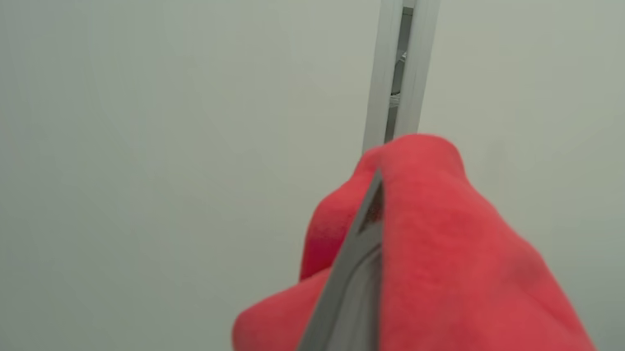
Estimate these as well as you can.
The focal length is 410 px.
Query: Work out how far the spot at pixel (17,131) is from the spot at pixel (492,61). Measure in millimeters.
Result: About 672 mm
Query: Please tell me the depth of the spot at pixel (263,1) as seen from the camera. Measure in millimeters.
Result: About 552 mm
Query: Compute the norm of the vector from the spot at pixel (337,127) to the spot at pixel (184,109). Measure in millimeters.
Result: About 213 mm
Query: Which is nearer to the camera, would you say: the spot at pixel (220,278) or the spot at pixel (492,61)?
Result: The spot at pixel (492,61)
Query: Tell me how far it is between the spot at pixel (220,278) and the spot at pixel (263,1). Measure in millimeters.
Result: About 423 mm
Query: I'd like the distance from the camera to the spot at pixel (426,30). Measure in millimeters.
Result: About 551 mm
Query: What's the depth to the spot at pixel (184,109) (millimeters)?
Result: About 601 mm
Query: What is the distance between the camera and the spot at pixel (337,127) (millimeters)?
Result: About 604 mm
